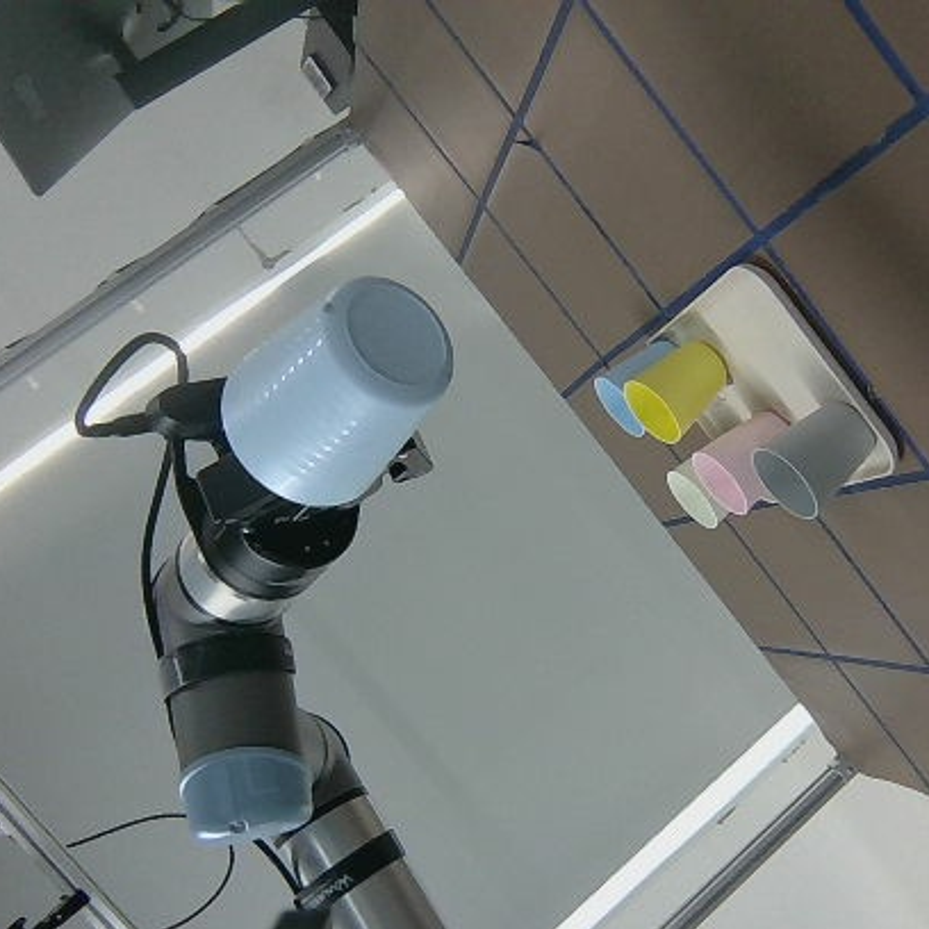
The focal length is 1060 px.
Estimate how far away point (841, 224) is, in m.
0.749
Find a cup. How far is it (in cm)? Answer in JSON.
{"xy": [823, 449], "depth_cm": 87.6}
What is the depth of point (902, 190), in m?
0.674
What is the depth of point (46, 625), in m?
2.456
